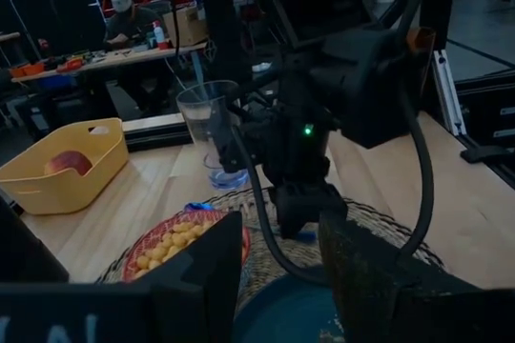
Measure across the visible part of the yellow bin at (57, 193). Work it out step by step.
Real size ≈ 20.4 cm
Edge pixels: (18, 203), (123, 133)
Apparent size = √((123 - 18)² + (203 - 133)²) = 126 px
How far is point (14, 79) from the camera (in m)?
2.571
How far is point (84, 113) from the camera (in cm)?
255.4
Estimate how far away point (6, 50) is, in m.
3.305
